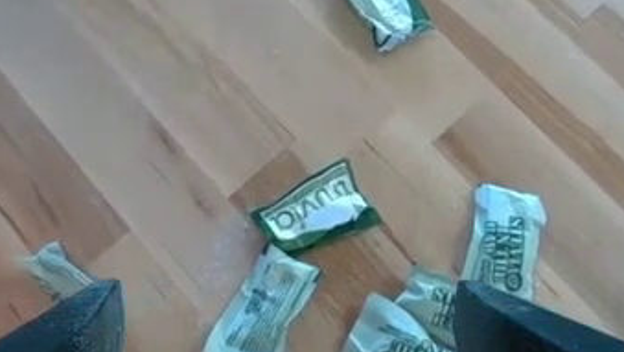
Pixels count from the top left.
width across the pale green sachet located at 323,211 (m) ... 0.028
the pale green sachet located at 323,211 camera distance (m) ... 0.274
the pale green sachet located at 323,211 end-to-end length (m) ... 0.046
